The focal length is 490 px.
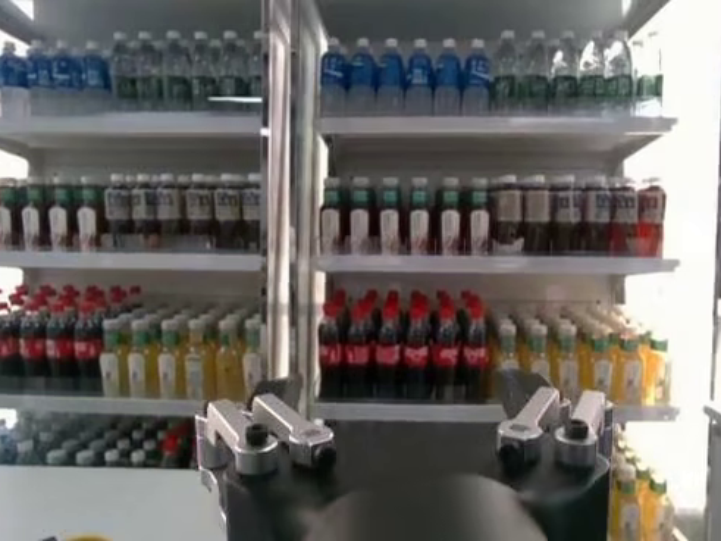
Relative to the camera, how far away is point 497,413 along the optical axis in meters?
1.130

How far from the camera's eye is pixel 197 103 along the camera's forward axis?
4.207ft

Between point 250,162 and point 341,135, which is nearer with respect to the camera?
point 341,135

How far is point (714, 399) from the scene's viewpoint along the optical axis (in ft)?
3.247

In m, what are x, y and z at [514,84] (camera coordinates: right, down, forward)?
(0.387, -0.465, 1.200)

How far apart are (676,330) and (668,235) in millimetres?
282

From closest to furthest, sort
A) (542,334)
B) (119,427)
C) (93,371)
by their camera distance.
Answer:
1. (542,334)
2. (93,371)
3. (119,427)

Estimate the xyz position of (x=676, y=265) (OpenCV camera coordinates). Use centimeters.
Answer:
(75.5, -1.2, 111.6)

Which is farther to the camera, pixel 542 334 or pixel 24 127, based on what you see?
pixel 24 127

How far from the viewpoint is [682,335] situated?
3.957 feet

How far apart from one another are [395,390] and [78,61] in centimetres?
117.8

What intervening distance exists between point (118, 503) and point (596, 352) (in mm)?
1003

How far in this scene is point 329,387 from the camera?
1.197 m

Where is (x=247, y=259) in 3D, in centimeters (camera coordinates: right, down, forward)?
(-27.3, -2.6, 120.3)

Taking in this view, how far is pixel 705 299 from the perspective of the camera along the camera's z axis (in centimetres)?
123.2

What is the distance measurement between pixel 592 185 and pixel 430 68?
496 millimetres

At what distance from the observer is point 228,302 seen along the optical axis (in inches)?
58.46

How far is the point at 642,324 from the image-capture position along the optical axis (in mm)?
1151

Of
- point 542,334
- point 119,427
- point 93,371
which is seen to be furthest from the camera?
point 119,427

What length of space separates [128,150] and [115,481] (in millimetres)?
1158

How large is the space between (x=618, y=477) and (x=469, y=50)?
111.3 centimetres

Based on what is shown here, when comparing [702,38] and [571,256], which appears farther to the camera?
[702,38]

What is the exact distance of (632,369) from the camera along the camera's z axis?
1110 millimetres
